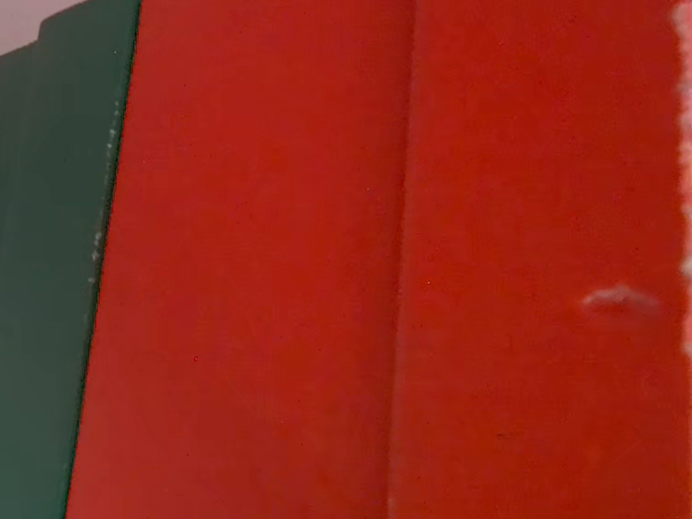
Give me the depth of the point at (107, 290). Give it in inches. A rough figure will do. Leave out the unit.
6

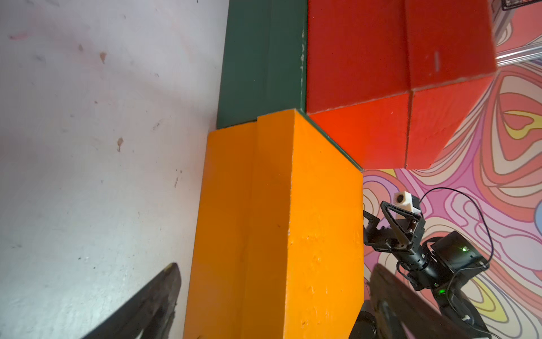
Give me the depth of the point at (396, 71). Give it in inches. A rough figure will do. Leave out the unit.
5

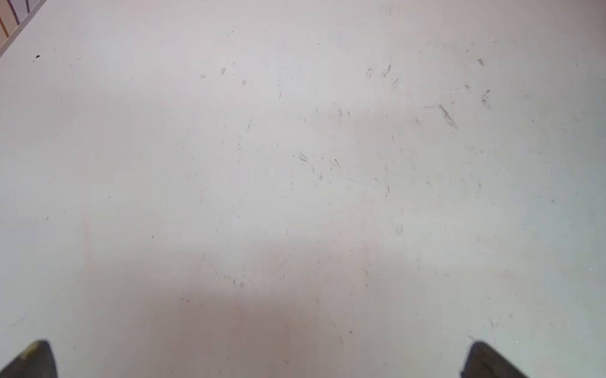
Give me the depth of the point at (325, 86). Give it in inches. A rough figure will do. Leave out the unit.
10

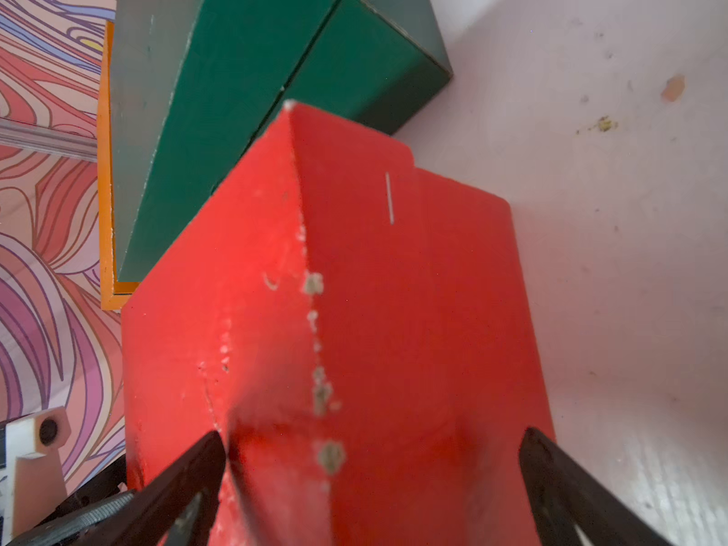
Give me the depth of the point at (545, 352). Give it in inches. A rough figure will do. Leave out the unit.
5

